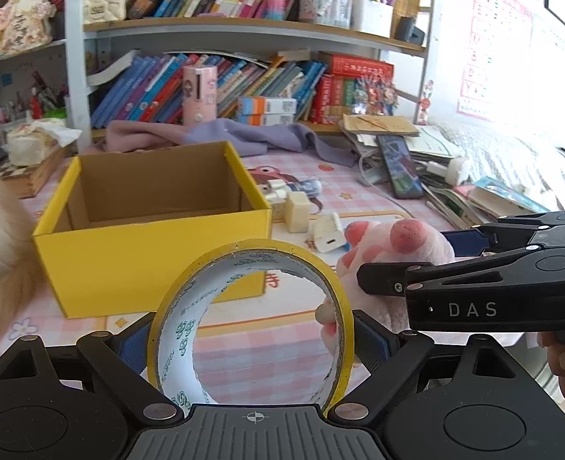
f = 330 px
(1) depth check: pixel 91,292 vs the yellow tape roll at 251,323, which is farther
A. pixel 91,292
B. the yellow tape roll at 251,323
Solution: B. the yellow tape roll at 251,323
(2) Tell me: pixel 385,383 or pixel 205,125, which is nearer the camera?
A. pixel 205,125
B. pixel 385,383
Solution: B. pixel 385,383
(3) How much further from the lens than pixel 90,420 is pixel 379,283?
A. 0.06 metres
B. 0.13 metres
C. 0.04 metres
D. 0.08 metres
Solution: B. 0.13 metres
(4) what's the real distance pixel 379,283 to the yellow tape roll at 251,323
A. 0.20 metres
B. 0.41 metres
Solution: A. 0.20 metres
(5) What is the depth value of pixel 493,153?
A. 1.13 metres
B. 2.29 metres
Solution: A. 1.13 metres
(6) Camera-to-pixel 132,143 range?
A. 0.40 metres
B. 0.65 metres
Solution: B. 0.65 metres
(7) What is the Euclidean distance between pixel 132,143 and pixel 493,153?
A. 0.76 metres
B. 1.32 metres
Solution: B. 1.32 metres
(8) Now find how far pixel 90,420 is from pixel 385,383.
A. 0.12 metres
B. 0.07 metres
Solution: B. 0.07 metres
